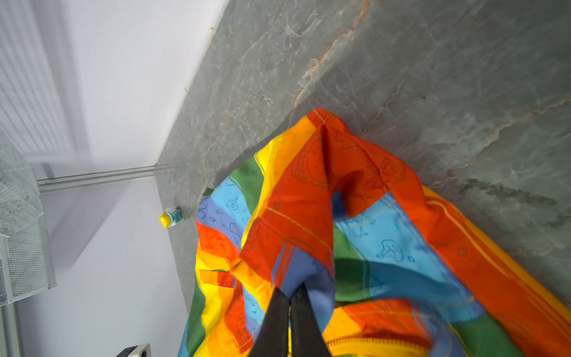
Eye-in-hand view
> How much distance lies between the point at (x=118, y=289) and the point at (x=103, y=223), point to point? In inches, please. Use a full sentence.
The segment joining the point at (x=118, y=289) and the point at (x=103, y=223) has a length of 8.2 in.
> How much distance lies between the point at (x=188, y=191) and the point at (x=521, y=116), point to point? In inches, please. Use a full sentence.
The segment joining the point at (x=188, y=191) and the point at (x=521, y=116) has a length of 21.1 in.
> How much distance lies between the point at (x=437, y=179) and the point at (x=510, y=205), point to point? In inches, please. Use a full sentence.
The segment joining the point at (x=437, y=179) and the point at (x=510, y=205) has a length of 1.3 in.
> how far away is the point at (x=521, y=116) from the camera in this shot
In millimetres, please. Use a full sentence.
The distance from the camera to the point at (x=521, y=116) is 99 mm.
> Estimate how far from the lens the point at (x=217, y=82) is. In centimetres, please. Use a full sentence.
The distance from the camera to the point at (x=217, y=82) is 30.8 cm.
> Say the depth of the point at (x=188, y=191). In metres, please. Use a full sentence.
The camera is separated from the point at (x=188, y=191) by 0.489 m.
